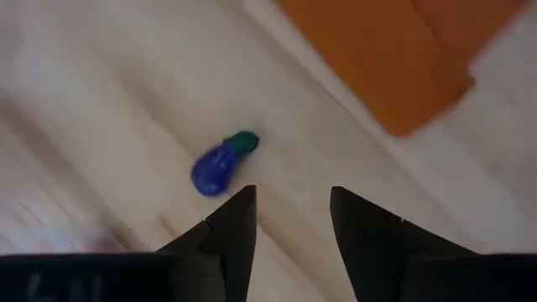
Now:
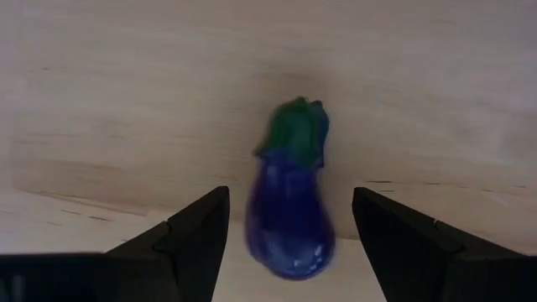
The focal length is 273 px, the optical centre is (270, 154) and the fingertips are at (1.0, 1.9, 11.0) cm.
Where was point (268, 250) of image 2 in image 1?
[198, 177]
